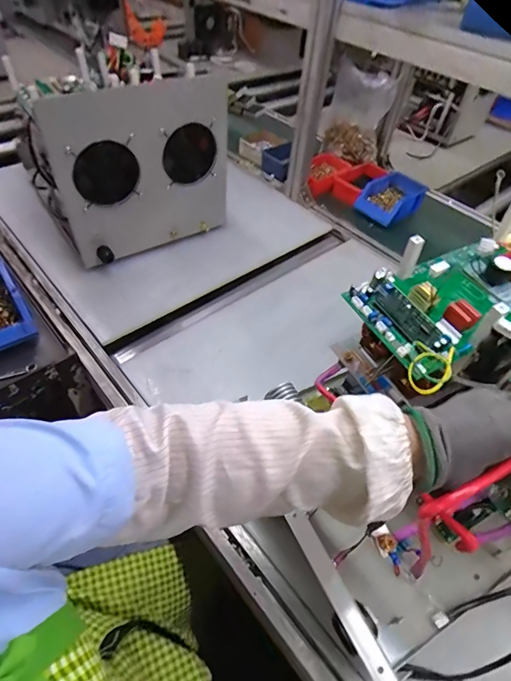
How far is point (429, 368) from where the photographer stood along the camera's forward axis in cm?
37.7

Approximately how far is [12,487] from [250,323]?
1.702 ft

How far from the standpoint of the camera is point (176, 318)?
725 mm

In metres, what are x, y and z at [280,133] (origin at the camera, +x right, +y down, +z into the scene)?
(0.087, -0.730, 1.384)

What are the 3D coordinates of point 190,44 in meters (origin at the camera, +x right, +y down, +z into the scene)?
(-0.257, -1.173, 1.555)

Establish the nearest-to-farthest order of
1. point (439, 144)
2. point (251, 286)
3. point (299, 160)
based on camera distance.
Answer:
1. point (251, 286)
2. point (299, 160)
3. point (439, 144)

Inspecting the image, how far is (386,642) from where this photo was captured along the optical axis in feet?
1.36

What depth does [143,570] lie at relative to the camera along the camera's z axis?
1.787ft

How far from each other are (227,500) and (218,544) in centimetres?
23.0

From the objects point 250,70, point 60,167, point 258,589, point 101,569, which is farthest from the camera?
point 250,70

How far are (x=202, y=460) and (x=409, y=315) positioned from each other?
245mm

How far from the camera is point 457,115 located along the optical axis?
122.2 cm

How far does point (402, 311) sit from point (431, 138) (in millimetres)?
1168

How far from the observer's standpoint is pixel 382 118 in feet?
3.38

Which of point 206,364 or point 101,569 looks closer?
point 101,569

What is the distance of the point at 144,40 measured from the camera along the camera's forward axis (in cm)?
148.7

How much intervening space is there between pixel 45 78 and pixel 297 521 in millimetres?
811

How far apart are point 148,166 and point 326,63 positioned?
0.43 m

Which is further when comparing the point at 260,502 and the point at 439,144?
the point at 439,144

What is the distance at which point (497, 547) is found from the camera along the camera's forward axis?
48.1cm

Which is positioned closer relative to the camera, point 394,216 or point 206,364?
point 206,364

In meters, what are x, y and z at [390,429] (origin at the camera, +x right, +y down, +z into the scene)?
(0.098, 0.065, 0.287)

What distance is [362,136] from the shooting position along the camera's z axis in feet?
3.40
